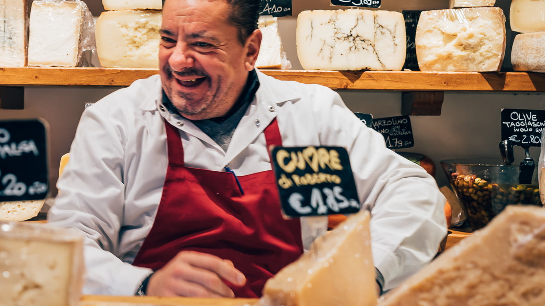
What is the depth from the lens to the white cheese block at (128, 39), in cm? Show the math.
Opposite edges: (95, 38), (159, 38)
Actual size across the line of sight: about 25.9 cm
Size in the image = 159 - 95 = 64 px
Focal length: about 580 px
Depth = focal length * actual size / size in the image = 580 * 25.9 / 64 = 234.7 cm
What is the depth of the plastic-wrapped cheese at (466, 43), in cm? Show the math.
Opposite edges: (415, 39), (506, 39)
Actual size across the line of sight: about 35.4 cm
Size in the image = 506 - 415 = 91 px
Depth = focal length * actual size / size in the image = 580 * 35.4 / 91 = 225.6 cm
